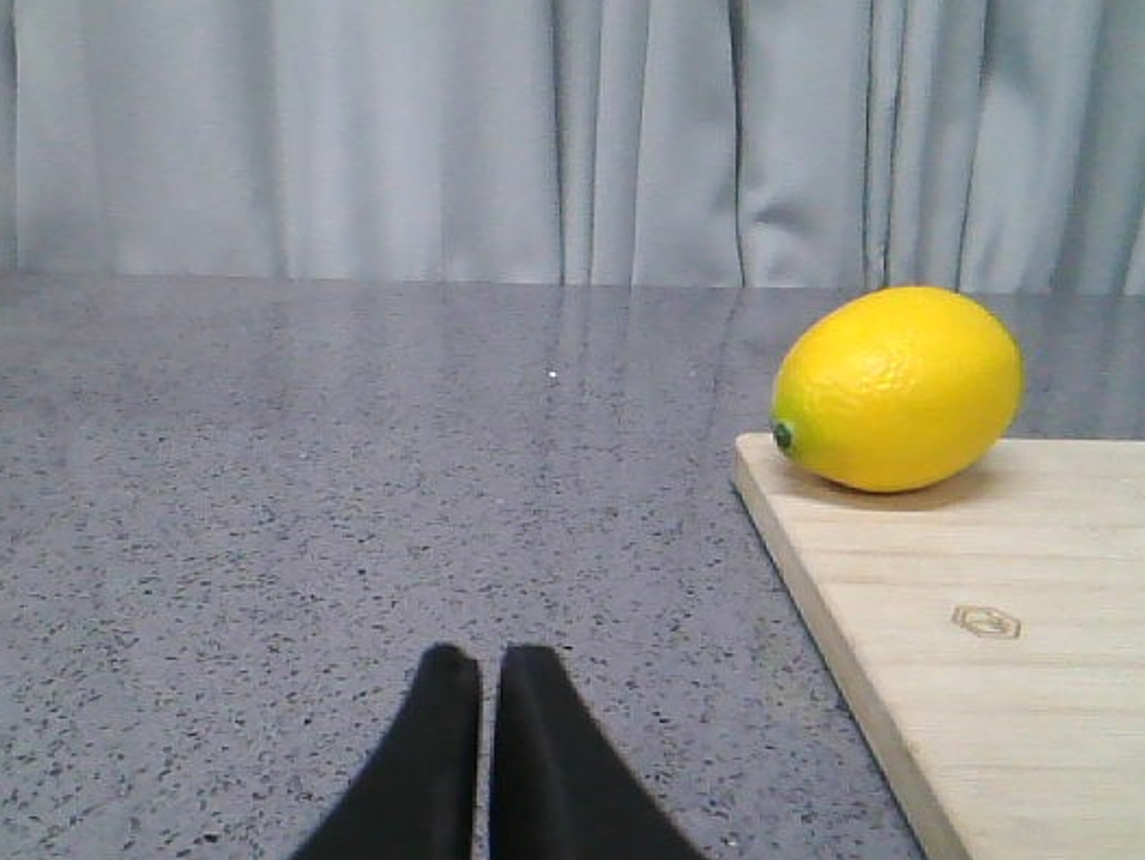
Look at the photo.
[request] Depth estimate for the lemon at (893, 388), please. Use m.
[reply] 0.336 meters
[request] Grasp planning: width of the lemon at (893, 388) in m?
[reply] 0.079 meters
